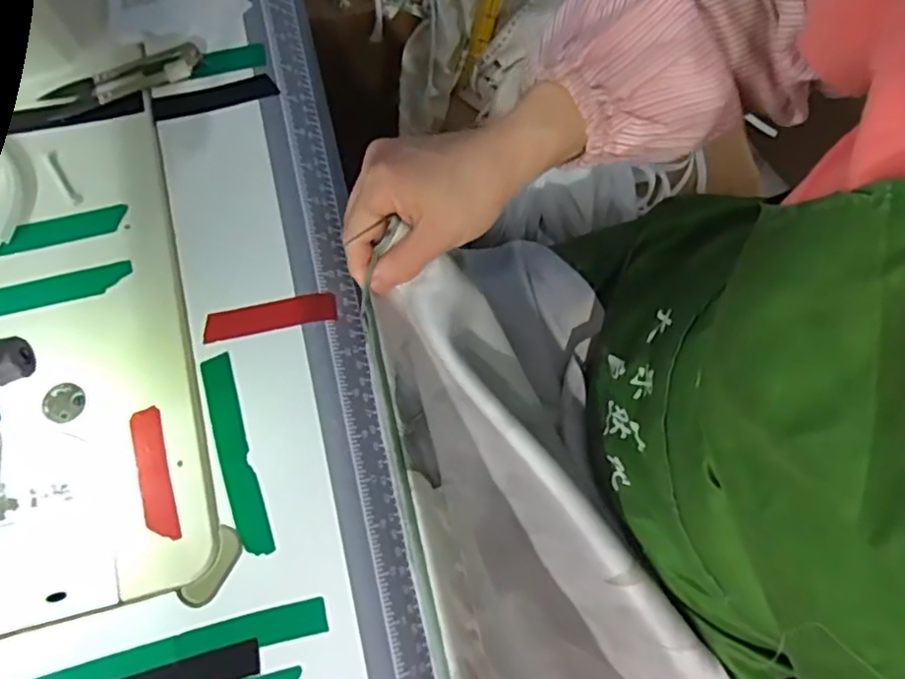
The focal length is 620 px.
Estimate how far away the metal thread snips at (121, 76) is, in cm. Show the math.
Edge pixels: (42, 100), (198, 46)
Physical size ≈ 10.5 cm
Apparent size = √((198 − 42)² + (100 − 46)²) = 165 px
Depth = focal length × physical size / apparent size = 620 × 10.5 / 165 = 39.5 cm
